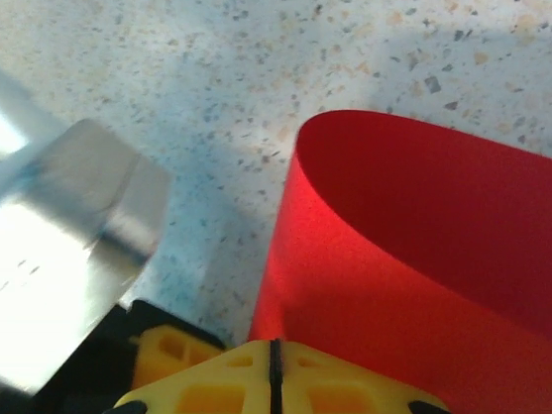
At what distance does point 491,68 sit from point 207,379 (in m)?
0.095

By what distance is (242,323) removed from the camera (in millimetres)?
149

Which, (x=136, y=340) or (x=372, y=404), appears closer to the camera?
(x=372, y=404)

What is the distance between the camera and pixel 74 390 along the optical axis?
0.103 metres

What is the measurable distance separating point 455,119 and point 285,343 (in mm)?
70

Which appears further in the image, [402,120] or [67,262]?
[402,120]

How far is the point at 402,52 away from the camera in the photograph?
107 millimetres

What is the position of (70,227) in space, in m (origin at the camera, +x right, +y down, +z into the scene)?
(-0.033, 0.003, 0.061)

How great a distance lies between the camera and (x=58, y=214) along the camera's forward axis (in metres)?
0.060

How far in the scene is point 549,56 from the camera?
0.289 ft

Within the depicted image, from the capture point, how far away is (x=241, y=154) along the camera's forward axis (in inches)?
5.67

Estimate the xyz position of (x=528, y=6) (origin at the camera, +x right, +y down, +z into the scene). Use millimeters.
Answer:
(58, -46, 90)

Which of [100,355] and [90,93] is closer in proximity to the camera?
[100,355]

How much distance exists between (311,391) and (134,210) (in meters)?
0.044

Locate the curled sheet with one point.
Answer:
[427,272]

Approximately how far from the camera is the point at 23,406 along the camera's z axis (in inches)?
3.44

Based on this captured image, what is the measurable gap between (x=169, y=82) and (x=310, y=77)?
71 mm

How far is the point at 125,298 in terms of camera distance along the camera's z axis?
0.197 m
